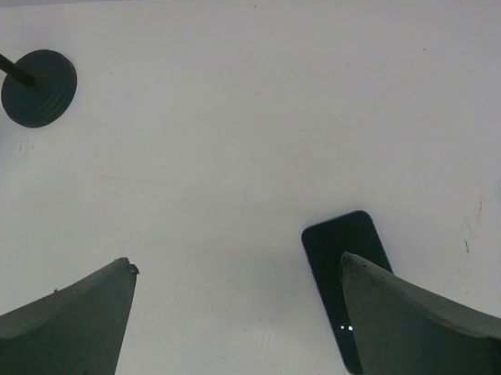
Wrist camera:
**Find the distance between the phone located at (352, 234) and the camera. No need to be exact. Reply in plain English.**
Around 350 mm.

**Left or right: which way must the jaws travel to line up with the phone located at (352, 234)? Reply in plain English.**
Right, I think.

